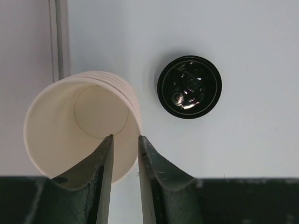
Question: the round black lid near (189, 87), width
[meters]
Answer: 0.092

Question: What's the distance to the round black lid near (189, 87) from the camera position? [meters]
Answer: 0.313

